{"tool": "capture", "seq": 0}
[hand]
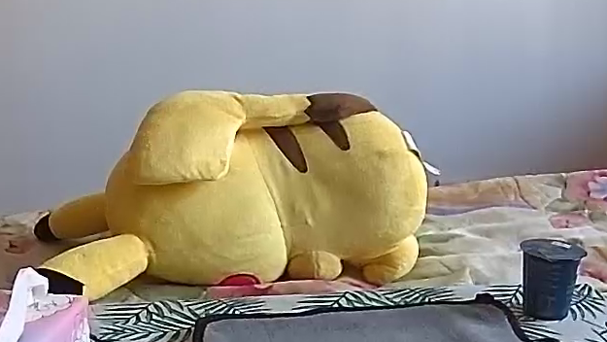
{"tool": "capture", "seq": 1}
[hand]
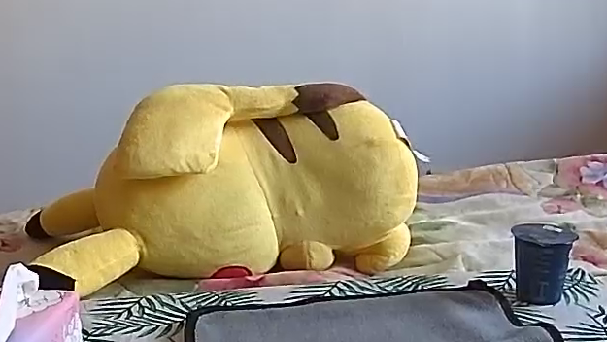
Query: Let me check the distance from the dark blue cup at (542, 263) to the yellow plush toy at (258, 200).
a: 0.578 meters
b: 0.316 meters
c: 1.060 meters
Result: b
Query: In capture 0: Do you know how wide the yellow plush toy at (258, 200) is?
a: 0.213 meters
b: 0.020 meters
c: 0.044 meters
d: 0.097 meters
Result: a
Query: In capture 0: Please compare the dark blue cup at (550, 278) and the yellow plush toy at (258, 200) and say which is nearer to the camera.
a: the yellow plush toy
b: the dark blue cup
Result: b
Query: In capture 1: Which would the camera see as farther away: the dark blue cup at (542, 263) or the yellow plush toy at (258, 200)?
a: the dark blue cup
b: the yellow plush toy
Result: b
